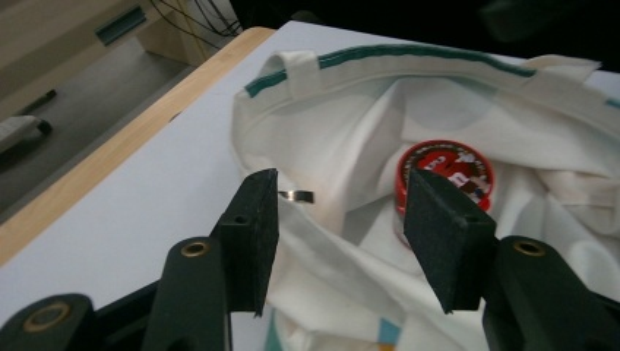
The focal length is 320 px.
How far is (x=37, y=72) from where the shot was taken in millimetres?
1115

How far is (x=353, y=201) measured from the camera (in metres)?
0.268

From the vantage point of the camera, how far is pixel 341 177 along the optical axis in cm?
25.2

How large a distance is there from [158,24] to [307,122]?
5.335ft

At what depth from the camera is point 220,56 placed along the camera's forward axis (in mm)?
551

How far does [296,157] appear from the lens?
0.264m

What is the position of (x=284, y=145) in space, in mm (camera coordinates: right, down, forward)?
(-20, -24, 257)

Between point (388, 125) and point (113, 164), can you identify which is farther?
point (113, 164)

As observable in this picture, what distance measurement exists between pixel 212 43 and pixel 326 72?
5.158 ft

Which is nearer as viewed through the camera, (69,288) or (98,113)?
(69,288)

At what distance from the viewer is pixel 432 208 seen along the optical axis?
3.28 inches

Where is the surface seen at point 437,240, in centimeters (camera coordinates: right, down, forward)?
(3.3, 1.7, 8.1)

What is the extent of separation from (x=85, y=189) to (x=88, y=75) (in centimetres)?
181.7

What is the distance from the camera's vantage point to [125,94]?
1.620m

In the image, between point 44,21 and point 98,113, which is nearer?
point 44,21

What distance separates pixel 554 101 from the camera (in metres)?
0.227

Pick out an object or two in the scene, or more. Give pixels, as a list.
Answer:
- can (442,176)

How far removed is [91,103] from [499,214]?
75.57 inches
